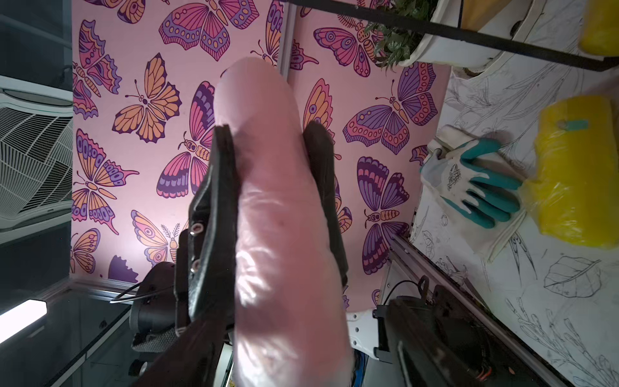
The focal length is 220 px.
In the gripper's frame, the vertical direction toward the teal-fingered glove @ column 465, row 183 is down.
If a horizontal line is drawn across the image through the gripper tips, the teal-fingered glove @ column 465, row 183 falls above it.
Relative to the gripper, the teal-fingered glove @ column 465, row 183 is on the right.
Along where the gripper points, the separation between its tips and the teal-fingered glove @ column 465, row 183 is 10.6in.
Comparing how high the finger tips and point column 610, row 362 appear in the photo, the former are higher.
